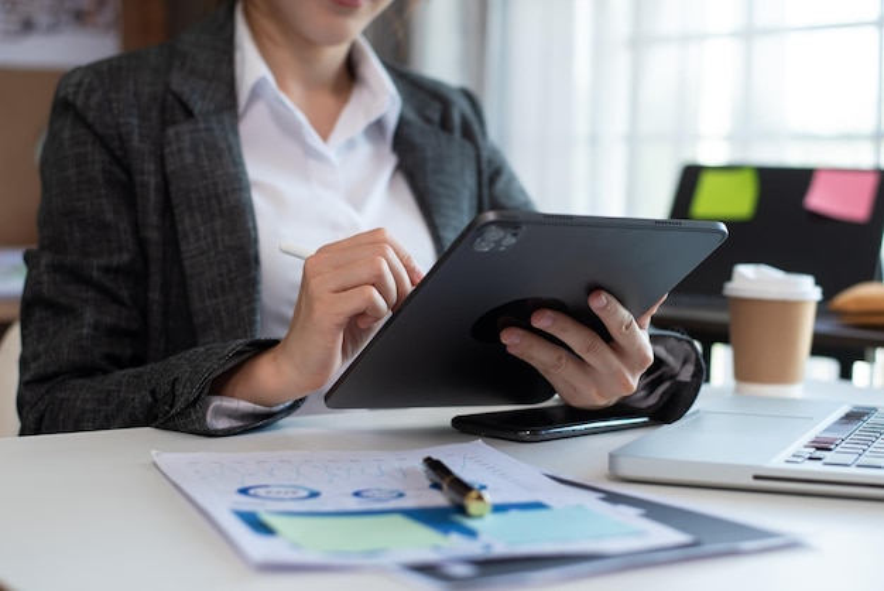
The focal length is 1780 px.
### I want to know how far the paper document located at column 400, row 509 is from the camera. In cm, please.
93.2 cm.

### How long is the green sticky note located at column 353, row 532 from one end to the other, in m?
About 0.094 m, I think.

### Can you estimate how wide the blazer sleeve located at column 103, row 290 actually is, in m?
About 0.190 m across.

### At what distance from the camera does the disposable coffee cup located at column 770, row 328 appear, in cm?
About 136.7 cm from the camera.

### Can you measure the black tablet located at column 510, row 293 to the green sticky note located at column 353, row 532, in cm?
Straight line: 25.8 cm.

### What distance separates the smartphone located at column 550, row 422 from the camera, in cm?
Close to 118.3 cm.

